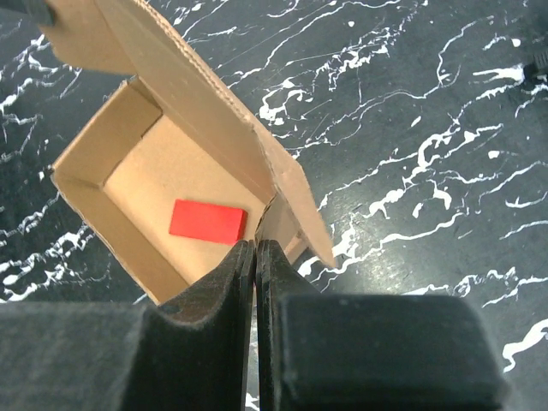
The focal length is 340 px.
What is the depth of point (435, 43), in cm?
26.6
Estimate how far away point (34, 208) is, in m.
0.315
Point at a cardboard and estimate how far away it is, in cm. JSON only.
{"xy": [172, 136], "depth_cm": 29.1}
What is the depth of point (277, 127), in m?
0.280
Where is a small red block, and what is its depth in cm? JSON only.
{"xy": [206, 222], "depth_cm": 26.1}
